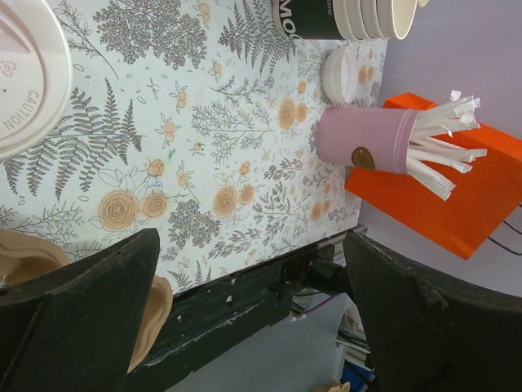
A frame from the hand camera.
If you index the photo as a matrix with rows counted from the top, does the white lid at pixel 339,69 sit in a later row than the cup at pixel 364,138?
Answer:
No
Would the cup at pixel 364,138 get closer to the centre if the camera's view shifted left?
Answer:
No
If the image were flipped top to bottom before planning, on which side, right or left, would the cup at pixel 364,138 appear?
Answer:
Right
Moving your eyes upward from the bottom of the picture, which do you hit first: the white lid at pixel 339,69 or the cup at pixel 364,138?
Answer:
The cup
